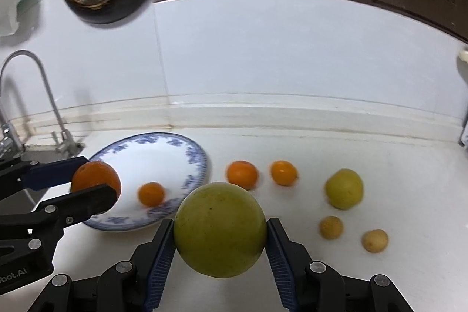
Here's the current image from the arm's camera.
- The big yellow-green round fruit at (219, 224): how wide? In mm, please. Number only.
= 45
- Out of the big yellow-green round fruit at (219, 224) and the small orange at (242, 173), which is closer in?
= big yellow-green round fruit
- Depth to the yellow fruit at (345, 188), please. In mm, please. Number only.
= 222
